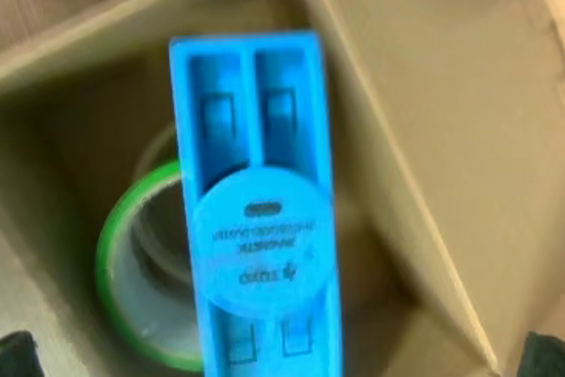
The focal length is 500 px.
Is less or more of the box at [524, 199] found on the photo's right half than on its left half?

More

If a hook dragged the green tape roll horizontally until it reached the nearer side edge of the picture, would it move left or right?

Left

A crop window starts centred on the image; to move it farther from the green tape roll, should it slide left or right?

Right

